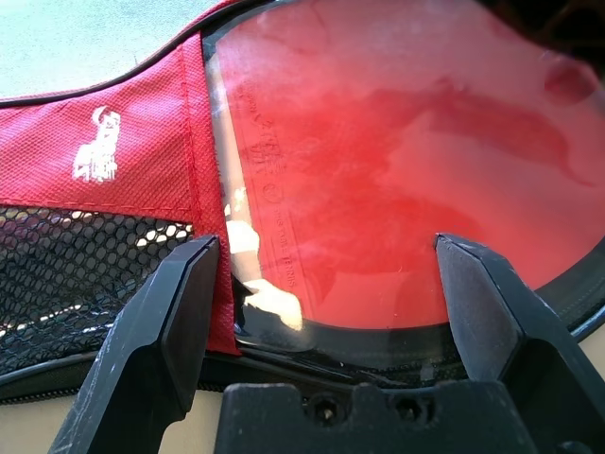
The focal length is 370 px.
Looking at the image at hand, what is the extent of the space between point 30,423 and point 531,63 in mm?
231

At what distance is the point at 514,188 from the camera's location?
0.134 m

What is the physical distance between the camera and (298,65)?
153 millimetres

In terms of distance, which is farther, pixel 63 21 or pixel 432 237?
pixel 63 21

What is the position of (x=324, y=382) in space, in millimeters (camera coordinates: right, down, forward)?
(9, 49, 116)

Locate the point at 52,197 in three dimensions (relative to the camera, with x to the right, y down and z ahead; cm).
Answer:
(-9.0, -1.1, 13.6)

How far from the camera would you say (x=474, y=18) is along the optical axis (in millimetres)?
155

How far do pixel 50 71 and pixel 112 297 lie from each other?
132 millimetres

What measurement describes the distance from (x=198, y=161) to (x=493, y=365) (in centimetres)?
11.1

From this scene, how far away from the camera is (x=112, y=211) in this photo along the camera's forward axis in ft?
0.439

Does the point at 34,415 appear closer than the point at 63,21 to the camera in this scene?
Yes

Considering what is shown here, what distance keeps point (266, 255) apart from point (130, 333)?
60mm

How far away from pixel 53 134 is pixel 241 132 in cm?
7.7

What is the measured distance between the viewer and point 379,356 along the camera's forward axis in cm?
11.9

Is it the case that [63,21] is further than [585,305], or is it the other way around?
[63,21]

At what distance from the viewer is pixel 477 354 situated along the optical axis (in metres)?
0.091

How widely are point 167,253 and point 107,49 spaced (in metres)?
0.126

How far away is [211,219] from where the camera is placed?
0.131 m

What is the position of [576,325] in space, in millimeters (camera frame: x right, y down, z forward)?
(93, 33, 122)

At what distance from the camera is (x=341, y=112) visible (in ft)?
0.478

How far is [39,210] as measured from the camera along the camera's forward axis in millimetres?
136
